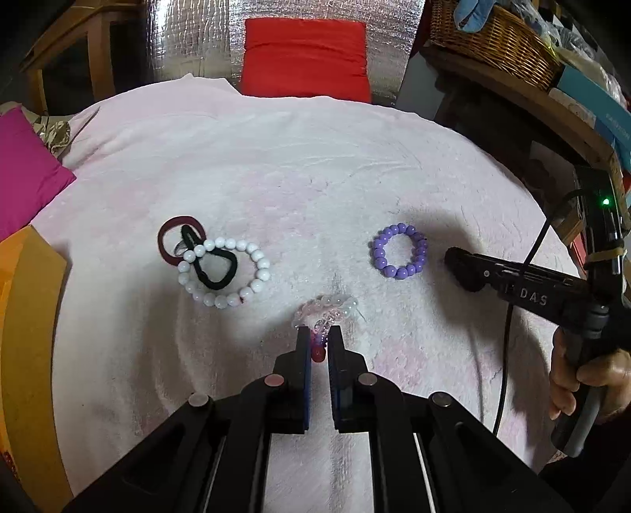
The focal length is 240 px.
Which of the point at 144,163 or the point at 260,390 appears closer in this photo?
the point at 260,390

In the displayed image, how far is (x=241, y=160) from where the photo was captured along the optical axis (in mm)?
258

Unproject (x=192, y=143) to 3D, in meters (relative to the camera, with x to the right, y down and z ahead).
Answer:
(-0.184, -0.190, 0.292)

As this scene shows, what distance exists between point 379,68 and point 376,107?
0.39 m

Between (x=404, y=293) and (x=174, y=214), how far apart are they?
0.715ft

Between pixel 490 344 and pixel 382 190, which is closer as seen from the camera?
pixel 490 344

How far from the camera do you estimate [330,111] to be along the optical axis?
1.331ft

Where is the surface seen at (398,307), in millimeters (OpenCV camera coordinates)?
(61, 26, 168)

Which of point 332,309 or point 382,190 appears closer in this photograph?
point 332,309

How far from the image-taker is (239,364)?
13.5 centimetres

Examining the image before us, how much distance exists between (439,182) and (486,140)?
2.563ft

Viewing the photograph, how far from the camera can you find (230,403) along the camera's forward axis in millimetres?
69

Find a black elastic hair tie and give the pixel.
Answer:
(213,264)

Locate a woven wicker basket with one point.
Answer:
(492, 43)

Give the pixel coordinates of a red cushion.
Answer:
(303, 59)

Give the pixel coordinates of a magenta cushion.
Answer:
(23, 169)

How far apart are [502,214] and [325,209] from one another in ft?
0.94

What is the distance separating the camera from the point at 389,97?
0.77 m

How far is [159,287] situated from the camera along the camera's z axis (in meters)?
0.16

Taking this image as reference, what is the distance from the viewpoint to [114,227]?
18.5 centimetres

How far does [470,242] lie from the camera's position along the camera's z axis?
0.742 ft

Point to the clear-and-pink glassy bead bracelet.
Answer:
(327, 310)
